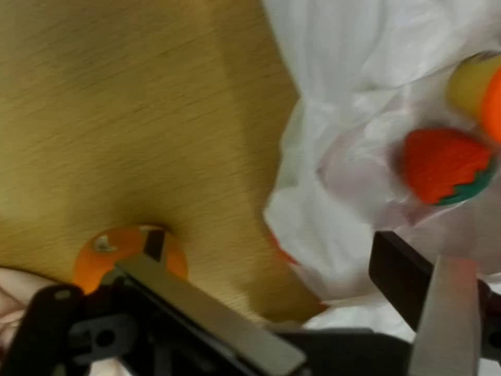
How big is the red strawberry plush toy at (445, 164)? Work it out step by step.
Real span ≈ 4.8 cm
Edge pixels: (429, 205), (459, 130)
Span in the image = √((459 − 429)² + (205 − 130)²) = 81 px
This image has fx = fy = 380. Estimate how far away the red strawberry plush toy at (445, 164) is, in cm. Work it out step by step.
Depth = focal length × real span / span in the image = 380 × 4.8 / 81 = 22.5 cm
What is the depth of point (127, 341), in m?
0.113
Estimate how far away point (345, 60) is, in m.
0.170
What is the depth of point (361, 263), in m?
0.232
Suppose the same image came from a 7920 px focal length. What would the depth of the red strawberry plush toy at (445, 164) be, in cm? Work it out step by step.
Depth = focal length × real span / span in the image = 7920 × 4.8 / 81 = 469.3 cm
